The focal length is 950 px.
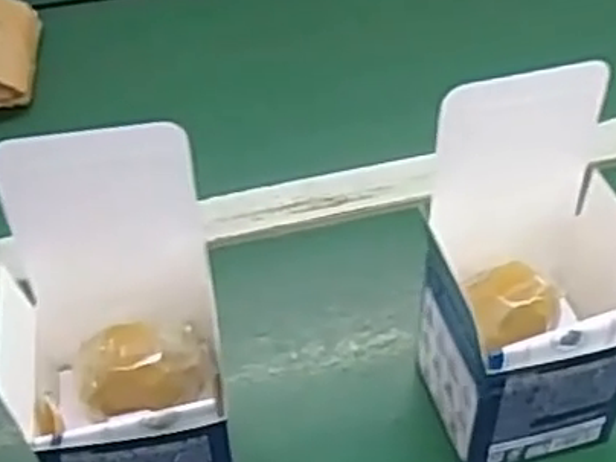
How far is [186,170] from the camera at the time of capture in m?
0.407

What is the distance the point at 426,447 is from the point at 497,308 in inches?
3.77

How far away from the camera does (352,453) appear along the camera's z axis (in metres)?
0.491

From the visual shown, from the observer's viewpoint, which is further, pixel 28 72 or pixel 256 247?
pixel 28 72

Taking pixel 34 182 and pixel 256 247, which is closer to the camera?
pixel 34 182

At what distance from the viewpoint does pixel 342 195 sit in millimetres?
622

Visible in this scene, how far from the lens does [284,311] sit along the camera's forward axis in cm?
61.0

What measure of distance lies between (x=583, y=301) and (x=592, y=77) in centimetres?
12.5

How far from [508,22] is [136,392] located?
0.627 m

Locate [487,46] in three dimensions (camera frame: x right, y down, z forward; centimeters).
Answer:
(17.1, -17.6, 91.2)

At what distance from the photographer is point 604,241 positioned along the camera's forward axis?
450mm

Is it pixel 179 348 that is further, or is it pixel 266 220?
pixel 266 220

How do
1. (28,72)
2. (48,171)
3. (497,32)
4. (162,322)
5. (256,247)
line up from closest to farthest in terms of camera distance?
(48,171) < (162,322) < (256,247) < (28,72) < (497,32)

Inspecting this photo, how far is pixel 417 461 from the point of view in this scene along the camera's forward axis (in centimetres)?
48.5

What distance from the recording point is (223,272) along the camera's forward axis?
594 mm

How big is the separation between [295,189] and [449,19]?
348mm

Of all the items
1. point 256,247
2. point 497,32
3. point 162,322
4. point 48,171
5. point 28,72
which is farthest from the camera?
point 497,32

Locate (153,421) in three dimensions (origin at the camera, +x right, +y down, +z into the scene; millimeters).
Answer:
(-65, 80, 396)

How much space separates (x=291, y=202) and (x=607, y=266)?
22.5cm

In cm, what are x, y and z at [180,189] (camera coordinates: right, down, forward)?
(-5.4, -1.7, 40.9)

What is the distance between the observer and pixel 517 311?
441mm

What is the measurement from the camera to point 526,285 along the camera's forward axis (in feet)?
1.438

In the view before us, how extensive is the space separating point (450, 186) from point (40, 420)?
0.208 metres
